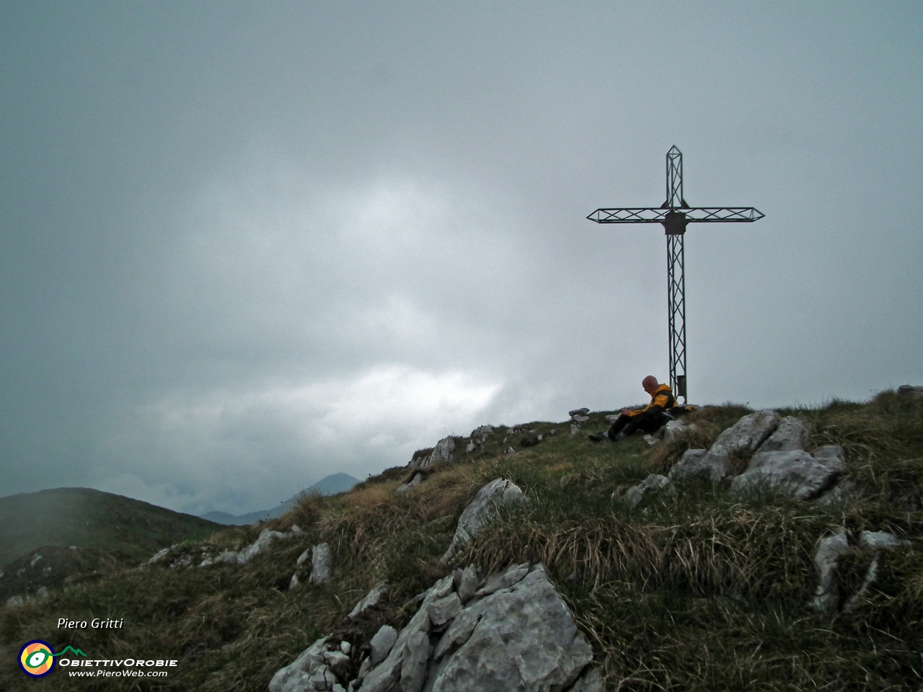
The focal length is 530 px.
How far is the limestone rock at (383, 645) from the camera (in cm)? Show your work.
Endpoints: (394, 628), (371, 663)
Actual size ≈ 39.9 cm
Size in the image = √((394 - 371)² + (663 - 628)²) = 42 px
Distance = focal length × actual size / size in the image = 530 × 39.9 / 42 = 503.5 cm
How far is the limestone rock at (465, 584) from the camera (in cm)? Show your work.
Endpoints: (459, 569), (469, 600)
Actual size ≈ 31.6 cm
Size in the image = √((469 - 459)² + (600 - 569)²) = 33 px
Distance = focal length × actual size / size in the image = 530 × 31.6 / 33 = 507.5 cm
